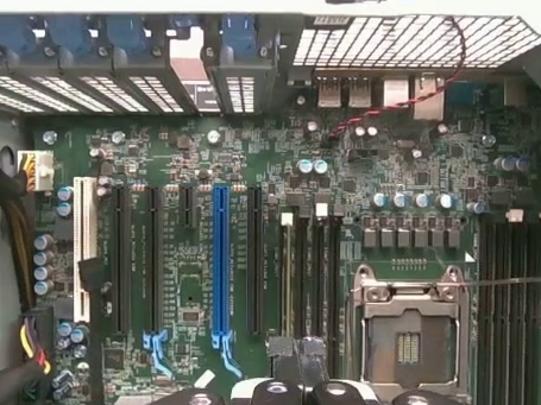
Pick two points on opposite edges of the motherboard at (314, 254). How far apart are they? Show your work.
Real size ≈ 27.2 cm
Opposite edges: (36, 276), (478, 242)
Size in the image = √((478 − 36)² + (276 − 242)²) = 443 px
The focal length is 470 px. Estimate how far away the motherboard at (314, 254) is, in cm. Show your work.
Distance from the camera = focal length × real size / size in the image = 470 × 27.2 / 443 = 28.9 cm
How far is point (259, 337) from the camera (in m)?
0.290
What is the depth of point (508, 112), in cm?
29.1
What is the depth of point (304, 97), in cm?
28.4
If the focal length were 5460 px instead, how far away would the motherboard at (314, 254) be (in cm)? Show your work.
Distance from the camera = focal length × real size / size in the image = 5460 × 27.2 / 443 = 335.2 cm
